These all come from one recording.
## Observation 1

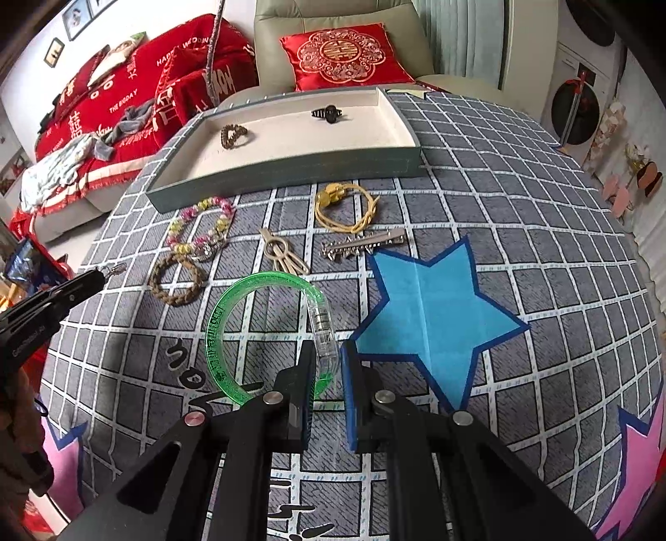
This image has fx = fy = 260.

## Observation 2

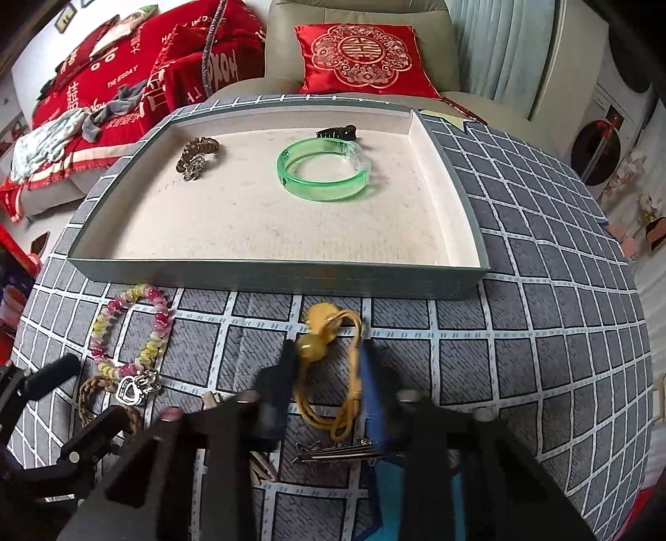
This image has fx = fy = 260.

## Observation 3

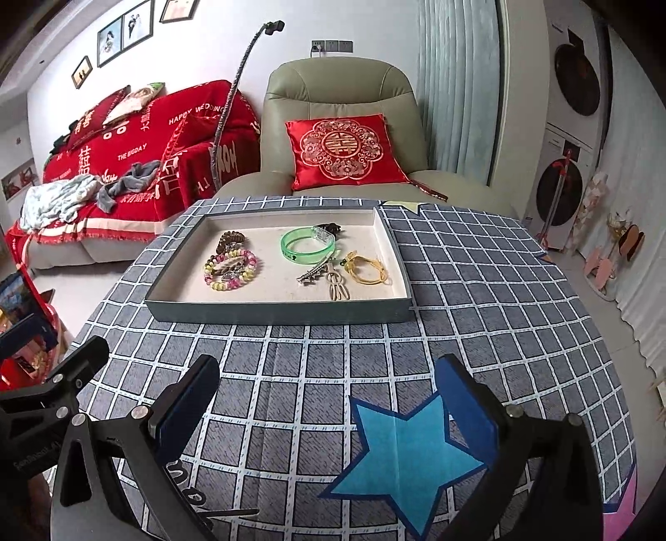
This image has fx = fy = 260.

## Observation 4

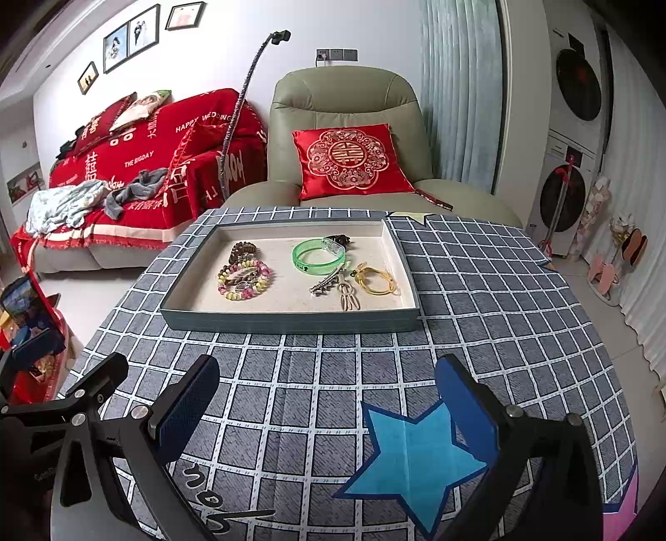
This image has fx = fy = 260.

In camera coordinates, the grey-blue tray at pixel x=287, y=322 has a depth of 25.5 cm.
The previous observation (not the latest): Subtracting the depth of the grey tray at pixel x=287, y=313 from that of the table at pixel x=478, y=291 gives 4.4 cm.
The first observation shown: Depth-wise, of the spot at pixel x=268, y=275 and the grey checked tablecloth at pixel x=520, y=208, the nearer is the spot at pixel x=268, y=275.
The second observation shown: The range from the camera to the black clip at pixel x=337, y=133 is 20.8 cm.
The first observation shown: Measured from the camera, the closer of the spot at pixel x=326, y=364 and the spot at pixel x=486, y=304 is the spot at pixel x=326, y=364.
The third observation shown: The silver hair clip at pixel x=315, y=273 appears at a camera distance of 30.8 cm.
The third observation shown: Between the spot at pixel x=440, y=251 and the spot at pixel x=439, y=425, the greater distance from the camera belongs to the spot at pixel x=440, y=251.
